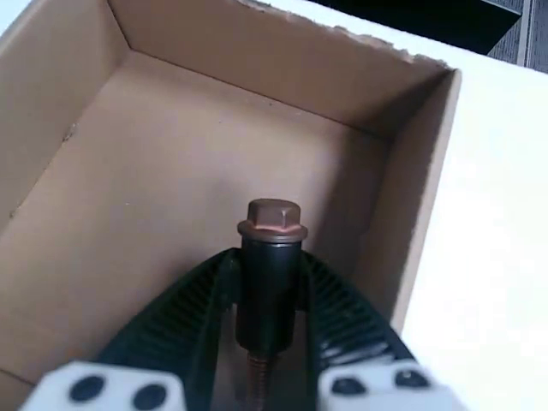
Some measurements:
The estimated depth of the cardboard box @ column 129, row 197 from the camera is 17.2 centimetres.
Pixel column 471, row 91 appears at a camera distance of 20.8 centimetres.
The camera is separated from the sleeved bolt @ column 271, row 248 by 11.9 centimetres.
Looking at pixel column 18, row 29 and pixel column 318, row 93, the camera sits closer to pixel column 18, row 29.
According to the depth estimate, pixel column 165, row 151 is 18.2 centimetres from the camera.
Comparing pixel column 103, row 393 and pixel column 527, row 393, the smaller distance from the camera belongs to pixel column 103, row 393.
